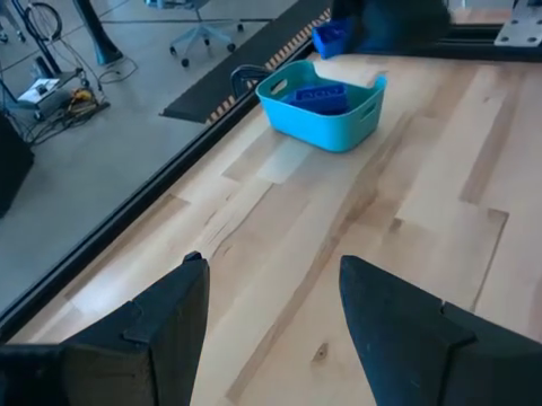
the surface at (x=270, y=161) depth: 18.5 inches
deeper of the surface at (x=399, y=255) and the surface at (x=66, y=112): The surface at (x=66, y=112)
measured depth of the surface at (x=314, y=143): 18.4 inches
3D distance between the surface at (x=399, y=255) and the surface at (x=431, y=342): 11.3 inches
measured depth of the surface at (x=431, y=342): 2.6 inches
